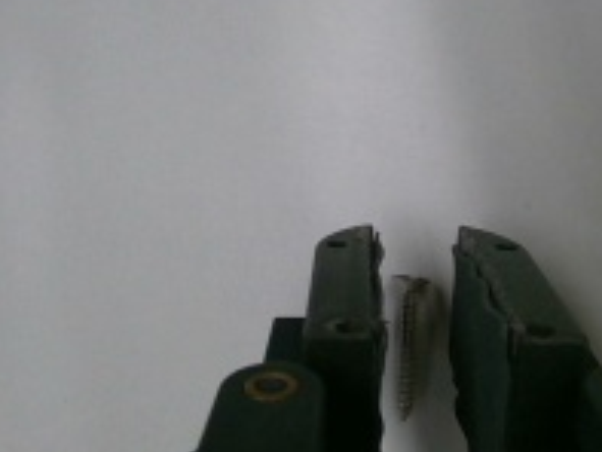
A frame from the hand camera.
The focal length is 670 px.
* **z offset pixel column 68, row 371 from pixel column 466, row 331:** 4 cm
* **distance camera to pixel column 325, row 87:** 13 cm
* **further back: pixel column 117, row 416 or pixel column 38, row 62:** Pixel column 38, row 62
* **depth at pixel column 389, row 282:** 12 cm
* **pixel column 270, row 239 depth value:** 12 cm
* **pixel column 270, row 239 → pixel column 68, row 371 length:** 5 cm
